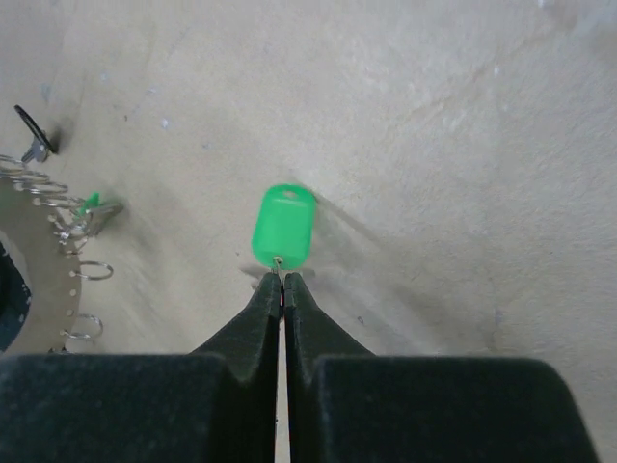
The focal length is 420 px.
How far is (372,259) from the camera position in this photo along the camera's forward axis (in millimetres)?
169

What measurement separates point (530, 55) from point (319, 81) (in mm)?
77

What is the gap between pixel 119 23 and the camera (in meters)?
0.25

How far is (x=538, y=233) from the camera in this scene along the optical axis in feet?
0.44

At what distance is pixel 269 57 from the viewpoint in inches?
7.36

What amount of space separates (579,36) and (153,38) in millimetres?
203

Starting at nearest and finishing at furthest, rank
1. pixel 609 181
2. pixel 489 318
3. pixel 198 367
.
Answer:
pixel 198 367, pixel 609 181, pixel 489 318

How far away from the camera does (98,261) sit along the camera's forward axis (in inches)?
11.51

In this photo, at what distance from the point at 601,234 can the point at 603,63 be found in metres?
0.05

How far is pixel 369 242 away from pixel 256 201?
61 mm

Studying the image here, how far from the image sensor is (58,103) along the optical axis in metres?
0.30

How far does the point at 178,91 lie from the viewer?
0.732ft

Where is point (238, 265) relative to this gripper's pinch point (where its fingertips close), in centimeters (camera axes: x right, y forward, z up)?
(-2.7, 6.3, 0.0)

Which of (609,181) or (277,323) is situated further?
(609,181)

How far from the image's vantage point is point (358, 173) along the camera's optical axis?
6.63 inches

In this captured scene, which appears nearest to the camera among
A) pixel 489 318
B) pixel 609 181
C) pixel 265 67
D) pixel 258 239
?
pixel 609 181

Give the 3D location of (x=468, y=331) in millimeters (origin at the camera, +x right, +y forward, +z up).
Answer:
(56, 151, -36)

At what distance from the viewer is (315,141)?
0.584 feet

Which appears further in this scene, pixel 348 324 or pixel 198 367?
pixel 348 324

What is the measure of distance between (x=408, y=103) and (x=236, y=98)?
0.09m

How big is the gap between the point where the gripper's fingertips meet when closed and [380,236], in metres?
0.04

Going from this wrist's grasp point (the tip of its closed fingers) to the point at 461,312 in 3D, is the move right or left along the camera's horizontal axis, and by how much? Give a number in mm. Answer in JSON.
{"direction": "right", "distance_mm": 64}

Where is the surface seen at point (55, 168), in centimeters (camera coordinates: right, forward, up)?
(-19.7, 31.5, 4.9)

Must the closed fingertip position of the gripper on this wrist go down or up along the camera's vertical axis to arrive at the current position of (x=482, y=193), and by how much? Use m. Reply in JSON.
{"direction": "up", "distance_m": 0.030}

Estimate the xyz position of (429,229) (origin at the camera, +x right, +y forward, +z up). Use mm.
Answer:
(44, 154, 1)

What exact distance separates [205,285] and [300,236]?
3.37 inches

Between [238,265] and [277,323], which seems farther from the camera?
[238,265]
